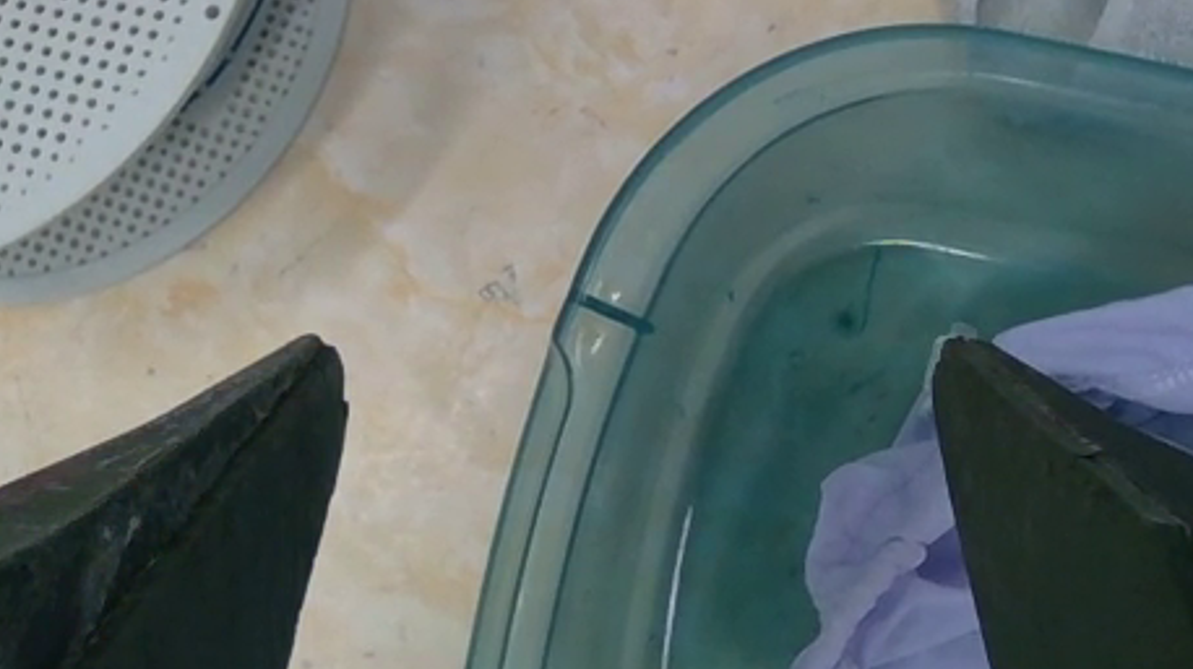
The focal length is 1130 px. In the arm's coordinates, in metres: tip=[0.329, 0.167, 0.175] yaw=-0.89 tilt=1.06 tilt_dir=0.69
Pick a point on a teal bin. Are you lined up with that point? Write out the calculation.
Teal bin: pixel (939, 178)
Going straight down, the gripper lands at: (656, 383)
Error right in the picture: about 0.072 m
Error up in the picture: about 0.055 m
Picture right, in the arm's axes = (cos(yaw), sin(yaw)) = (cos(-0.89), sin(-0.89)) = (0.629, -0.777)
Picture up, in the arm's axes = (-sin(yaw), cos(yaw)) = (0.777, 0.629)
Move = error right * picture right + error up * picture up = 0.072 * (0.629, -0.777) + 0.055 * (0.777, 0.629) = (0.088, -0.021) m
New position = tip + move = (0.329, 0.167) + (0.088, -0.021) = (0.417, 0.146) m
Length of the move = sqrt(0.088^2 + (-0.021)^2) = 0.090 m
Lined up (within 0.02 m)? 0.090 >= 0.02, so no
